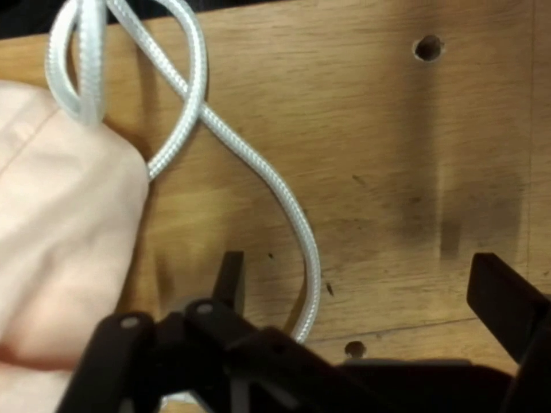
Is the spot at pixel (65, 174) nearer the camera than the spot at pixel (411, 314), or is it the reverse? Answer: The spot at pixel (65, 174).
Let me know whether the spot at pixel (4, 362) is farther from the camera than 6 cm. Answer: Yes.
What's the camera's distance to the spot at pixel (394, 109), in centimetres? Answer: 16.8 cm.
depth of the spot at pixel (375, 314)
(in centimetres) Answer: 18.9 cm.
